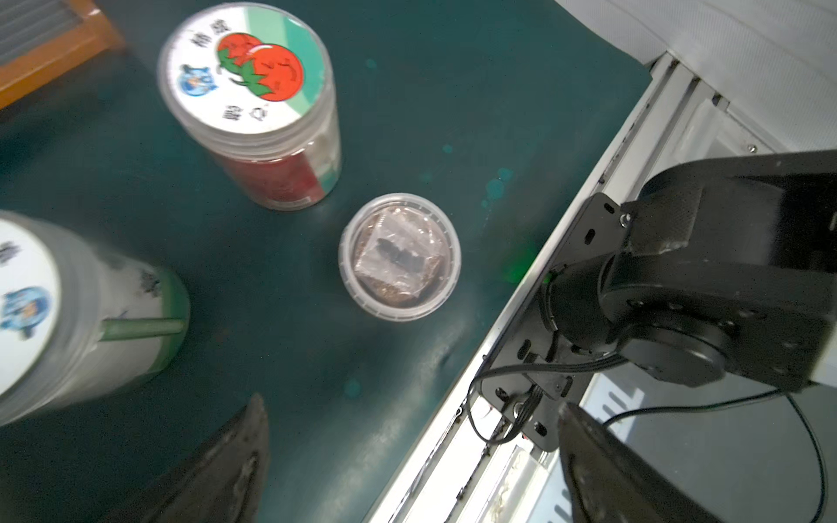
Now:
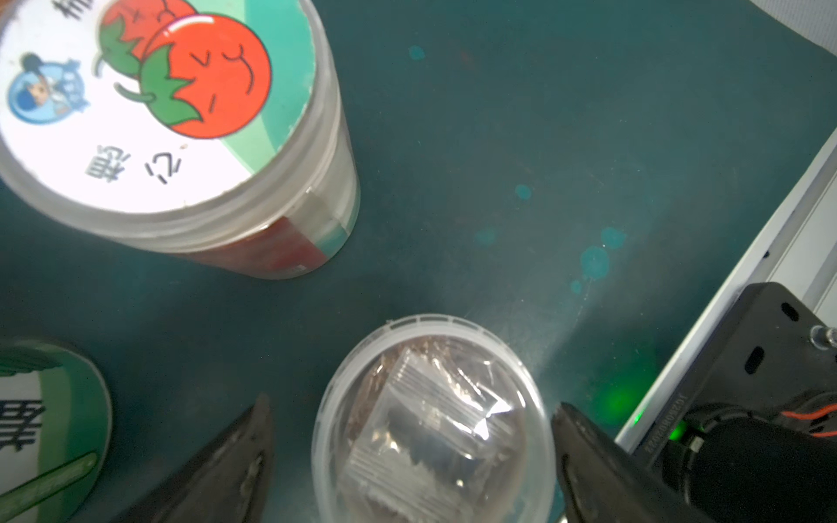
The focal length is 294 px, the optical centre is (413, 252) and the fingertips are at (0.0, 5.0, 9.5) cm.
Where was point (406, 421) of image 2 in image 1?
[386, 244]
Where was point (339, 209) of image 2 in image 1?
[332, 155]
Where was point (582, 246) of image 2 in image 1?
[486, 179]
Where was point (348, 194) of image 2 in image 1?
[336, 149]
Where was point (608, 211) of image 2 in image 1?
[501, 157]
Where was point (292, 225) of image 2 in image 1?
[306, 157]
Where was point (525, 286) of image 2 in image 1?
[452, 204]
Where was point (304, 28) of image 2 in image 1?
[316, 49]
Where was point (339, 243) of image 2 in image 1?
[331, 185]
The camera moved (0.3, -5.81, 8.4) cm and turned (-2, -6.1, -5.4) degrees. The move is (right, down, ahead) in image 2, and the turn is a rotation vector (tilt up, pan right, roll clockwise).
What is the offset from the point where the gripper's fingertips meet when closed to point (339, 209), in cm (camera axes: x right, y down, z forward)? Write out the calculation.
Match in image 1: (332, 155)
Lens distortion: small, but non-square pixels can throw off triangulation
Depth ≈ 12.0 cm
Right of the camera ≈ -3.0 cm
Down from the camera ≈ -1.6 cm
Offset = (right, down, depth) - fingertips = (-3.0, -1.6, 12.0) - (0.0, 5.0, 9.5) = (-3.0, -6.6, 2.5) cm
Between the fingers? no
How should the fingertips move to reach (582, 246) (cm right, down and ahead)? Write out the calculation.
Match in image 1: (486, 179)
Lens distortion: small, but non-square pixels can throw off triangulation
Depth ≈ 16.4 cm
Right of the camera = (x - centre x) × depth / focal length = (582 - 413) × 16.4 / 294 = 9.4 cm
Down from the camera = (y - centre y) × depth / focal length = (246 - 252) × 16.4 / 294 = -0.3 cm
Offset = (right, down, depth) - fingertips = (9.4, -0.3, 16.4) - (0.0, 5.0, 9.5) = (9.4, -5.3, 6.9) cm
Between the fingers? no
